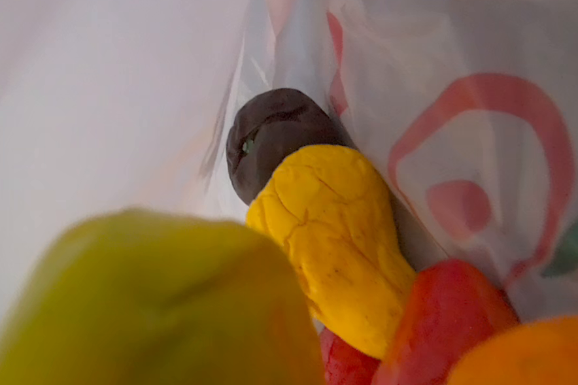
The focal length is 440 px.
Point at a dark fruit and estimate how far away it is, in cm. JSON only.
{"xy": [271, 133], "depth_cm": 21.2}
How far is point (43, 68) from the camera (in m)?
0.512
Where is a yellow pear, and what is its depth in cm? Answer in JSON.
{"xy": [336, 240], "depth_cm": 16.0}
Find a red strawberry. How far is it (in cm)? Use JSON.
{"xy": [431, 342], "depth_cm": 11.4}
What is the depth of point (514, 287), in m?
0.120
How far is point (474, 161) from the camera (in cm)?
13.0
